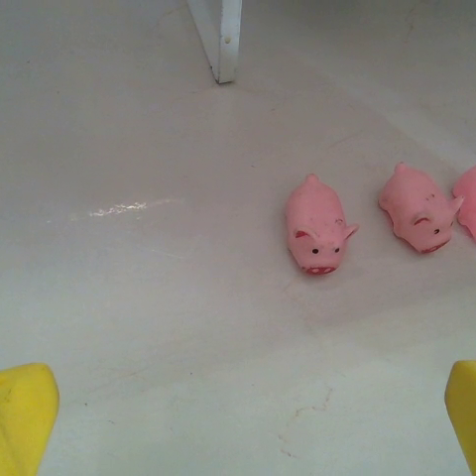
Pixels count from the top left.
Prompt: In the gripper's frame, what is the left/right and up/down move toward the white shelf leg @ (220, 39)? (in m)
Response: left: 0.016 m, up: 0.078 m

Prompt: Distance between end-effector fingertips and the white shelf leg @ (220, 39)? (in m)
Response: 0.196 m

